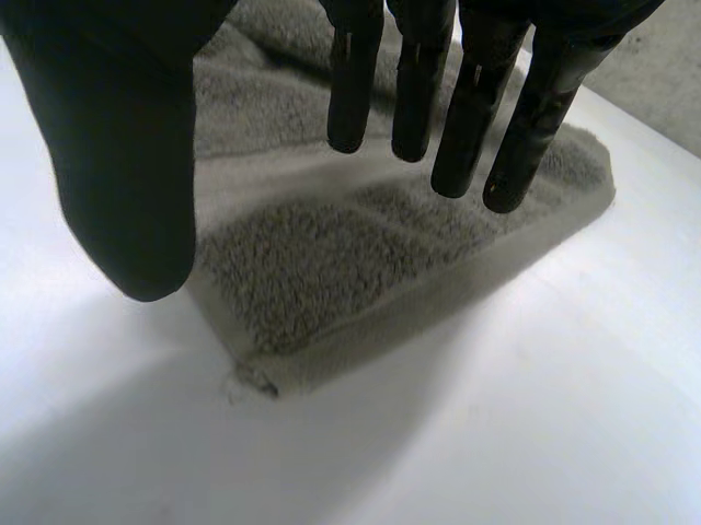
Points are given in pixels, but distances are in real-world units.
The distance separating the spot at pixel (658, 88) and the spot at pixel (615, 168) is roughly 9.2 inches.
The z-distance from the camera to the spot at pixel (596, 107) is 22.6 inches.
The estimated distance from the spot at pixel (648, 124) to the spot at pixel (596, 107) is 3.5 inches.
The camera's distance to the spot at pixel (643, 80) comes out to 23.0 inches.
